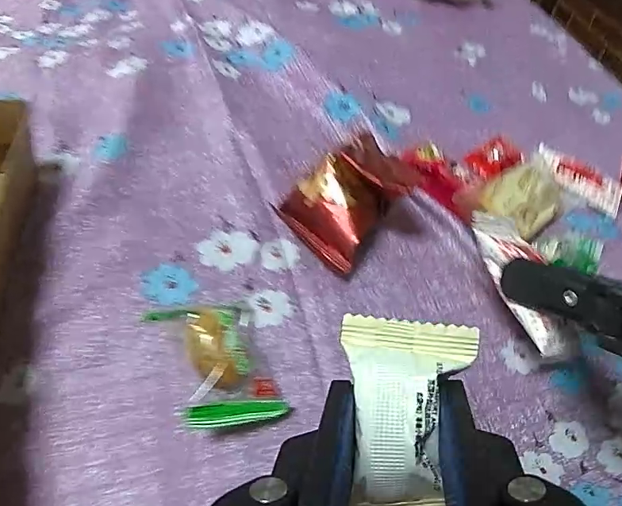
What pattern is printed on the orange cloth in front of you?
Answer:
The cloth is purple, with flowers.
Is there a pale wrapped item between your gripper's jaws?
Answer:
Yes, a pale wrapped item is between the jaws.
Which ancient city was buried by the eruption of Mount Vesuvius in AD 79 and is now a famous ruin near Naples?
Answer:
Pompeii
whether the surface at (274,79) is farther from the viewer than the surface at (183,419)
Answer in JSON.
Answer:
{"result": true}
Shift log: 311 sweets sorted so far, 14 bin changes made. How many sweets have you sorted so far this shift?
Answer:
311 sweets
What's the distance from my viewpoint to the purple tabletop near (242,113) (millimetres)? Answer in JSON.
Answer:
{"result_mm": 278}
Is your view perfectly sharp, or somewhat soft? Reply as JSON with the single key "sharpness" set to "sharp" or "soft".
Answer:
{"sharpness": "soft"}
